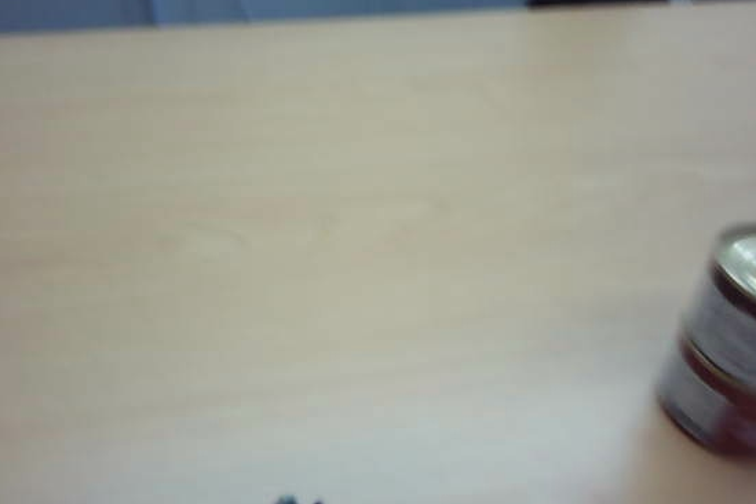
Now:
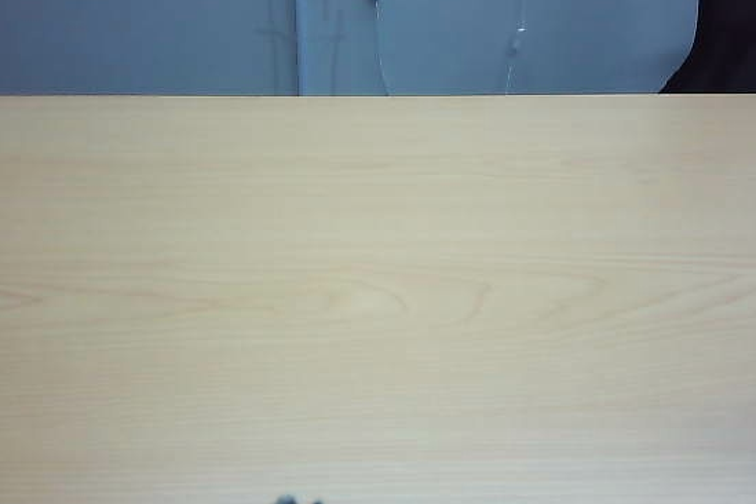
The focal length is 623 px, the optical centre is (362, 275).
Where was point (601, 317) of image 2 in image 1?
[441, 229]
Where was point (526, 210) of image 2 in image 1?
[372, 130]
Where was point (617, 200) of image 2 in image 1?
[461, 113]
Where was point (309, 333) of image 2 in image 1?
[140, 278]
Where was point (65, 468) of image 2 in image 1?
out of view
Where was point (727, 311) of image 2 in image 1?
[558, 211]
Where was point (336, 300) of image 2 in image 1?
[171, 240]
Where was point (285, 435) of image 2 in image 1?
[113, 387]
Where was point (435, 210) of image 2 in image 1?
[279, 137]
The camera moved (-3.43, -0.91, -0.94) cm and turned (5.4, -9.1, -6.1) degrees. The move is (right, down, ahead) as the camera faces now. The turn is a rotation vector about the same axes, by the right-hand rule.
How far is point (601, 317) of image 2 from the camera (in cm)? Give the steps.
Same point in image 1: (441, 229)
Lens distortion: small
With the camera's turn undone = (441, 229) rotated by (-5.4, 9.1, 6.1) degrees = (546, 302)
Disparity in x = 546 - 601 = -55 px
Pixels from centre = 546 - 362 = 184 px
Depth = (focal length * move right - pixels from centre * move ahead) / disparity = (623 * (-3.43) - 184 * (-0.94)) / (-55) = (-2136.89 - (-172.96)) / (-55) = -1963.93 / (-55) = 35.7 cm
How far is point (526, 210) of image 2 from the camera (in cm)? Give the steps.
Same point in image 1: (372, 130)
Lens distortion: small
With the camera's turn undone = (372, 130) rotated by (-5.4, 9.1, 6.1) degrees = (483, 196)
Disparity in x = 483 - 526 = -43 px
Pixels from centre = 483 - 362 = 121 px
Depth = (focal length * move right - pixels from centre * move ahead) / disparity = (623 * (-3.43) - 121 * (-0.94)) / (-43) = (-2136.89 - (-113.74)) / (-43) = -2023.15 / (-43) = 47.1 cm
